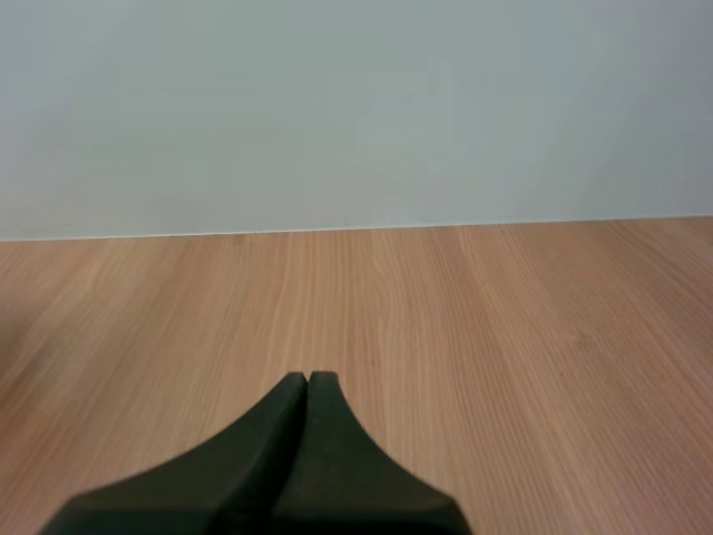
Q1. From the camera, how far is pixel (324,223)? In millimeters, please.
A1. approx. 425 millimeters

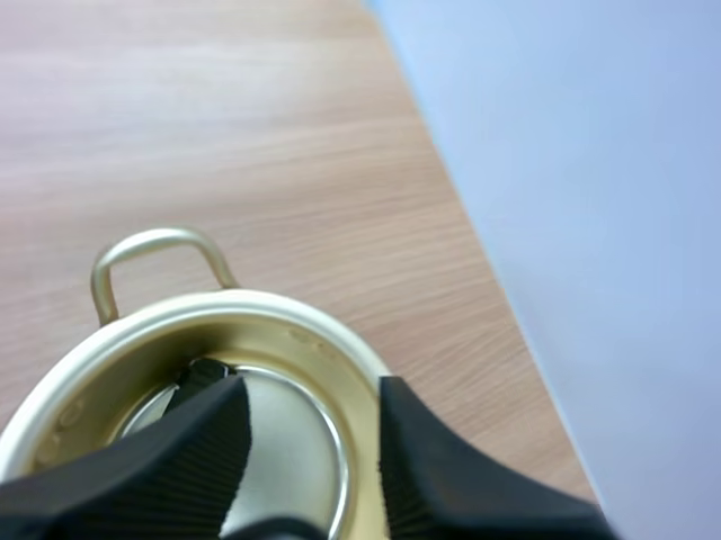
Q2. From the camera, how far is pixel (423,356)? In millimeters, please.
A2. approx. 278 millimeters

